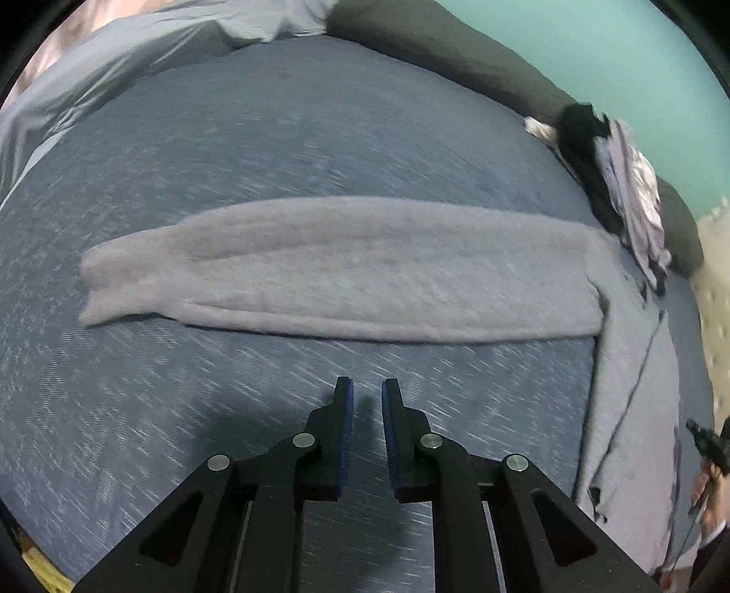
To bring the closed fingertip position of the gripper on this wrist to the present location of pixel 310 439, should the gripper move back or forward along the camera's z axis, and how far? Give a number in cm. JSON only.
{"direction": "back", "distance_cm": 5.2}

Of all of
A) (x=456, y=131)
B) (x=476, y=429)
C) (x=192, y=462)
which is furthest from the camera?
(x=456, y=131)

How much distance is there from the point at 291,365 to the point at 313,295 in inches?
1.54

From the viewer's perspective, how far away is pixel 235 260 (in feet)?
0.481

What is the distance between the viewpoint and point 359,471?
0.127m

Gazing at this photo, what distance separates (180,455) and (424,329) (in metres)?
0.151

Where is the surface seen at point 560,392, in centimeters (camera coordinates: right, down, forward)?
(15.5, 6.6, 18.3)

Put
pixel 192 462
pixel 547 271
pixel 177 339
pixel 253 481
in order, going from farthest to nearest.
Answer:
pixel 547 271, pixel 177 339, pixel 192 462, pixel 253 481

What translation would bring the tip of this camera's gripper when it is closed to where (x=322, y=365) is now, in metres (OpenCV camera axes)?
(-0.025, -0.006, 0.015)

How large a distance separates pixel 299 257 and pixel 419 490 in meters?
0.132

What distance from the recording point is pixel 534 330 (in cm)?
19.0

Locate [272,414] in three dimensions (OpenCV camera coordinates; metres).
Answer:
(-0.049, 0.052, 0.128)

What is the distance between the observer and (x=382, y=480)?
0.128 meters

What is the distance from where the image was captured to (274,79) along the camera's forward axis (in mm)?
246

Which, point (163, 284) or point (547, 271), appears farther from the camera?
point (547, 271)

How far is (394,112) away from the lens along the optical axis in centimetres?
28.3

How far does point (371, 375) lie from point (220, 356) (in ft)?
0.269

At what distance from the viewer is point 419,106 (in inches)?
12.63

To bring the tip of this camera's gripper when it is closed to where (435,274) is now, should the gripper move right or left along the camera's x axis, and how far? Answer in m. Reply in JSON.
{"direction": "right", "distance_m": 0.042}

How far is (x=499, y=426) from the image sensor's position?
0.498ft

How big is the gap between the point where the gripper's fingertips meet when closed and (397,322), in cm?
4.2

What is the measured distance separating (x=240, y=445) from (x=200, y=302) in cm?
7.8

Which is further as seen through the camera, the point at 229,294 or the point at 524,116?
the point at 524,116

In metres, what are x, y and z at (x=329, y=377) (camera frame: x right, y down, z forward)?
(-0.021, 0.035, 0.144)

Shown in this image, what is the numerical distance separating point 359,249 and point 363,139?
0.143 metres

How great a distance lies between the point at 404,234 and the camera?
180 millimetres

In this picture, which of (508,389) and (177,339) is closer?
(177,339)
